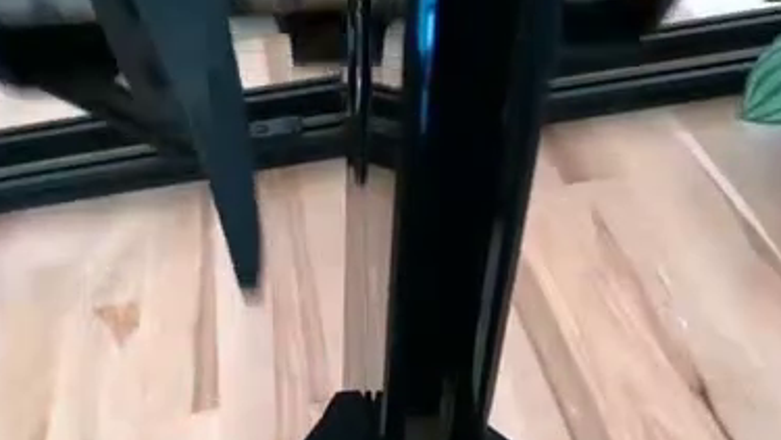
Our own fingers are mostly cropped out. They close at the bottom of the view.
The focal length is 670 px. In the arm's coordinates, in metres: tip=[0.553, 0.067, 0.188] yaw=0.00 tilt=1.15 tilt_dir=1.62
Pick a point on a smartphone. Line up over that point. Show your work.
Smartphone: at (427, 205)
Spot straight below the gripper: below the image
Gap right in the image ~ 0.003 m
Gap up in the image ~ -0.019 m (as if seen from straight overhead; perspective puts the point's pixel above the landing spot)
Image right, in the arm's axes = (cos(yaw), sin(yaw)) = (cos(0.00), sin(0.00)) = (1.000, 0.000)
Image up, in the arm's axes = (-sin(yaw), cos(yaw)) = (0.000, 1.000)
Move = gap right * image right + gap up * image up = 0.003 * (1.000, 0.000) + (-0.019) * (0.000, 1.000) = (0.003, -0.019) m
New position = tip + move = (0.553, 0.067) + (0.003, -0.019) = (0.556, 0.048) m
Length of the move = sqrt(0.003**2 + (-0.019)**2) = 0.019 m
Lined up to begin with (within 0.02 m)? 0.019 < 0.02, so yes
